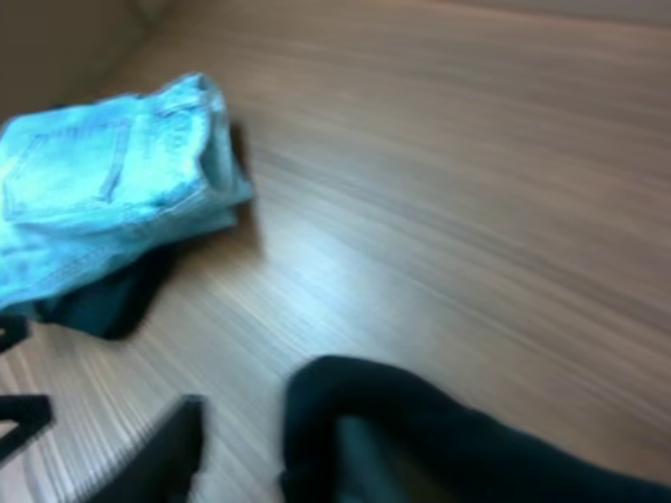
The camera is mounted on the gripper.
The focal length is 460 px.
Question: For alignment with the black cloth at 102,309, what lateral step should the arm take? [centimetres] Roughly is fine.
Answer: 16 to the left

